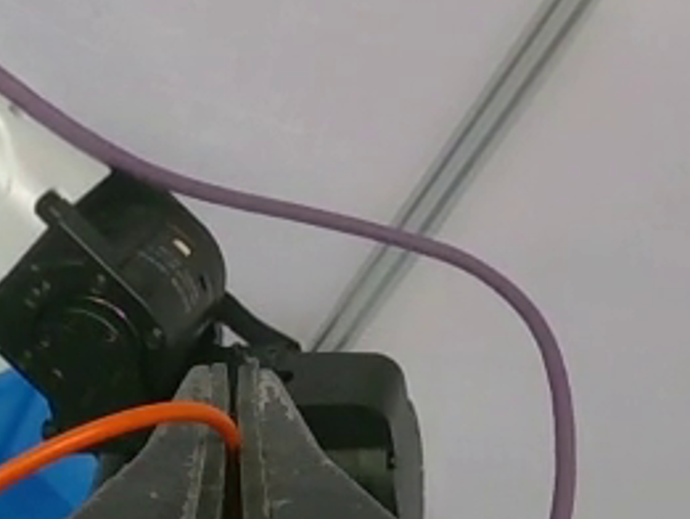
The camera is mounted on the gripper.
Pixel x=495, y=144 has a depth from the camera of 39 in.
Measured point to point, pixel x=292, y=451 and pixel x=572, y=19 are 35 in apart.
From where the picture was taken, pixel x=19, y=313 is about 13 in away.
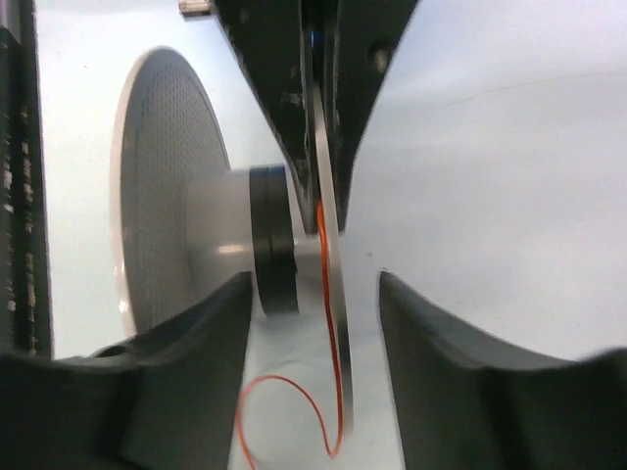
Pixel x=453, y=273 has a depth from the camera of 13 in.
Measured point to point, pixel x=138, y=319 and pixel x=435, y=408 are 4 in apart.
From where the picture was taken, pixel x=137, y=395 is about 2 in away.
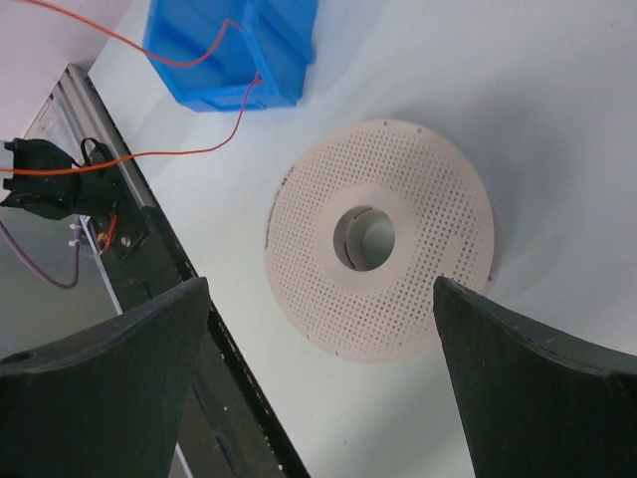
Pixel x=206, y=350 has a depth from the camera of 18 in.
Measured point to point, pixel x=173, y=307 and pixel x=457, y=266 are 9 in apart.
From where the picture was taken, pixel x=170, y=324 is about 4 in away.
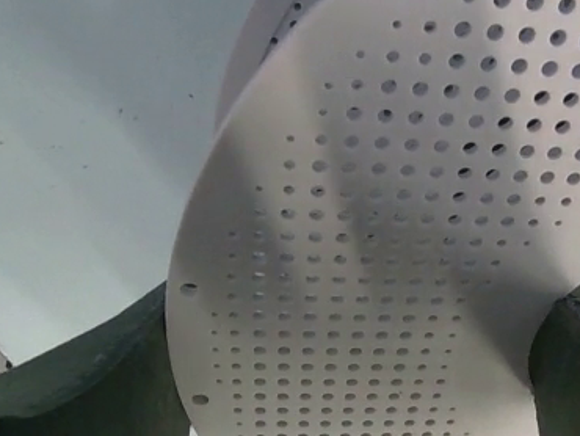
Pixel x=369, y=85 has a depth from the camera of 3 in.
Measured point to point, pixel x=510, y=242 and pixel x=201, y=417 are 3 in apart.
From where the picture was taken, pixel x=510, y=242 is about 4 in away.
